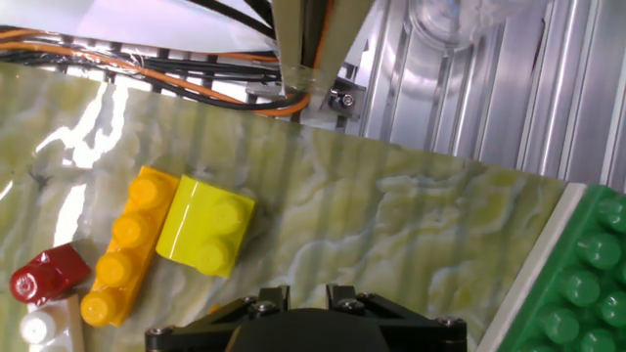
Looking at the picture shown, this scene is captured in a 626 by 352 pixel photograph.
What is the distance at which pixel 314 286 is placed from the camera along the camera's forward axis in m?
0.381

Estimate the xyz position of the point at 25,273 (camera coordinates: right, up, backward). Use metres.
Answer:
(-0.206, -0.072, -0.315)

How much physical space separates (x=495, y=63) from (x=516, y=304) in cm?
20.7

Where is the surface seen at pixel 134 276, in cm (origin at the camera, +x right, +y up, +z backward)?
(-14.4, -8.3, -35.2)

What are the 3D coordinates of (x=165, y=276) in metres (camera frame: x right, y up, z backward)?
(-0.127, -0.088, -0.375)

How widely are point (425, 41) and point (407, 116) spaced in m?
0.067

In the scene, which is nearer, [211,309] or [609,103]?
[211,309]

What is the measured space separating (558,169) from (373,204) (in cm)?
16.8

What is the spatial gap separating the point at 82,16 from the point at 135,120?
0.311 ft

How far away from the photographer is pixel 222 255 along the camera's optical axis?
1.047 ft

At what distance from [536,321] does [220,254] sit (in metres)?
0.244

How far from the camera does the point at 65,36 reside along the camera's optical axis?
1.201ft

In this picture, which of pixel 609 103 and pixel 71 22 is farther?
pixel 609 103

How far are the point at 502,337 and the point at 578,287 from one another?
7.5cm

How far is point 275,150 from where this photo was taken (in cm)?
37.9

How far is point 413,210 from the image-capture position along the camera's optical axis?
0.384 meters

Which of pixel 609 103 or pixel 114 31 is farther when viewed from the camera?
pixel 609 103

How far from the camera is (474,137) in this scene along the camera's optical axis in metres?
0.388

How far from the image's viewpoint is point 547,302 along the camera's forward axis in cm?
34.1

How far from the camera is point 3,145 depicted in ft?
1.198

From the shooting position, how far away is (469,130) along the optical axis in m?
0.388
